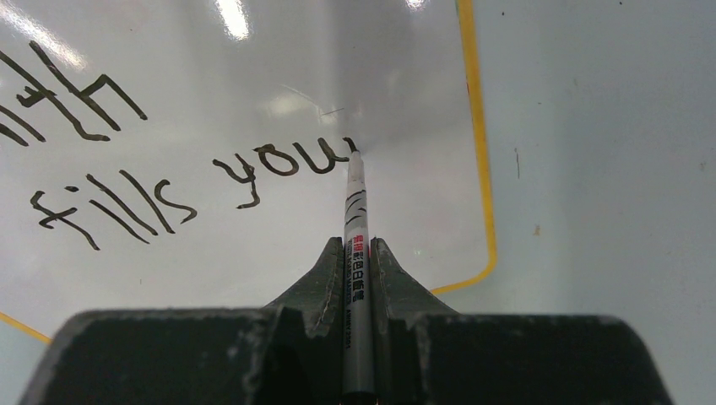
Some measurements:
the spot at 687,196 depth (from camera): 11 in.
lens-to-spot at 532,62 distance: 12 in.
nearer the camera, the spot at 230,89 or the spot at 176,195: The spot at 230,89.
